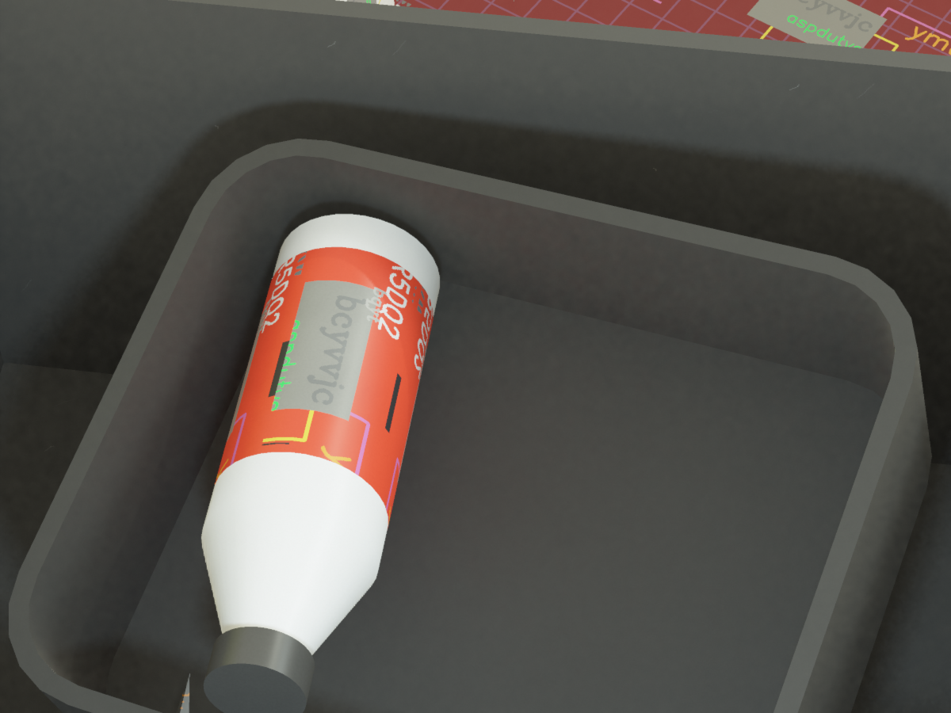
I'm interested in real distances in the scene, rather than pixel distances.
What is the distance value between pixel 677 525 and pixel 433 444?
0.087m

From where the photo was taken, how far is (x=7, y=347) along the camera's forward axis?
1.022 m

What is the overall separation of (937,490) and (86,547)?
345 millimetres

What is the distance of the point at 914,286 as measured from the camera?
0.906 metres

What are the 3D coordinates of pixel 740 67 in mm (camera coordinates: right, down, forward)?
(85, -92, 830)

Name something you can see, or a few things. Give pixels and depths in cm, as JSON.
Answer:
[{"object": "bottle", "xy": [314, 453], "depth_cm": 77.0}]

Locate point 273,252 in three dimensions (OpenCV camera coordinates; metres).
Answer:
(-0.068, -0.035, 0.869)

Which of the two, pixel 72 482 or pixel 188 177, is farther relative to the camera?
pixel 188 177

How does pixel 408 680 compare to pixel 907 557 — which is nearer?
pixel 408 680

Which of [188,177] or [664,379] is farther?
[188,177]

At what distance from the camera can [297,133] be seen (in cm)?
89.0

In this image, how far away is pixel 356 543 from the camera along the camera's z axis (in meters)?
0.763

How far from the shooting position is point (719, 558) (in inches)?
31.89

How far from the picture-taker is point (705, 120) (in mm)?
853

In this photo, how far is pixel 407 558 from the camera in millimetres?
833

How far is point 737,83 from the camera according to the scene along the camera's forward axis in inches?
32.93

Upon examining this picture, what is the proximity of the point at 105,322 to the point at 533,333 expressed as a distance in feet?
0.693

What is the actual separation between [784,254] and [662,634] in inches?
4.88
